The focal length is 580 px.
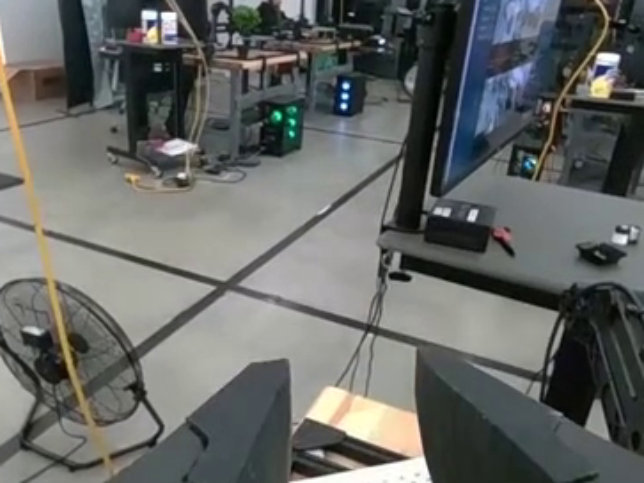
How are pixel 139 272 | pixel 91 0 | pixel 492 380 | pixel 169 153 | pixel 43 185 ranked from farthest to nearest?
1. pixel 91 0
2. pixel 169 153
3. pixel 43 185
4. pixel 139 272
5. pixel 492 380

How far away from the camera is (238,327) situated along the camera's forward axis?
8.387ft

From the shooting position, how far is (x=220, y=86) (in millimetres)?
4802

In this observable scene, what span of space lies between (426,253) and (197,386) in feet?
4.645

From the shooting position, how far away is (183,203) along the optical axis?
12.761 ft

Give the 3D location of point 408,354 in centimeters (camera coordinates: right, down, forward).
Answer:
(36.8, 48.3, 246.0)

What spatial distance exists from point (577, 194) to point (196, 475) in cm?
142.1

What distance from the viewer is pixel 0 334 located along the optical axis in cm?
173.9

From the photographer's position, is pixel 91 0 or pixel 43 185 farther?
pixel 91 0

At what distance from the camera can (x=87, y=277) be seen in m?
2.869

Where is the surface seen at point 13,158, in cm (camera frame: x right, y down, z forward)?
(-243.8, -65.0, 443.0)

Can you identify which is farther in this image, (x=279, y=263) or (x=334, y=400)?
(x=279, y=263)

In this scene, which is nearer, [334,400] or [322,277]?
[334,400]

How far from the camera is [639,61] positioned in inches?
120.33

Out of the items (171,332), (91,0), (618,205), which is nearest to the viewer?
(618,205)

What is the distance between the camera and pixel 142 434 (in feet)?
6.092

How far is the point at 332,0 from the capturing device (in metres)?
5.804

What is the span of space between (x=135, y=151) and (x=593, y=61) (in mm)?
3262

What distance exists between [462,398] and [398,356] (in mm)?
2421

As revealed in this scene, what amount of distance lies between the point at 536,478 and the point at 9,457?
2076mm

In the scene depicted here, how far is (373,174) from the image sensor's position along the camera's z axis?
4795 mm

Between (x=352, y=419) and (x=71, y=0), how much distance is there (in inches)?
224.97

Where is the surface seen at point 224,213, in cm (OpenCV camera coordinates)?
(-64.8, -17.8, 378.0)
